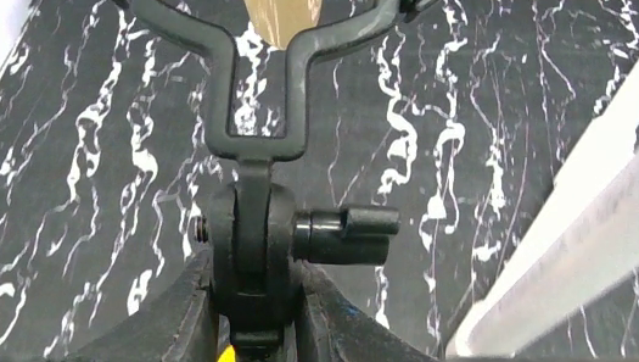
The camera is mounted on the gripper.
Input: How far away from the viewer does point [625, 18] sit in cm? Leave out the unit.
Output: 52.5
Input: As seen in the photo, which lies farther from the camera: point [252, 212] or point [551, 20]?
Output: point [551, 20]
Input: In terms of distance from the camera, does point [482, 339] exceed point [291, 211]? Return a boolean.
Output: true
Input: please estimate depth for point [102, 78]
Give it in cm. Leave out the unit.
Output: 49.6
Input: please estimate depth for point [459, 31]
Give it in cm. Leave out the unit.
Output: 52.1
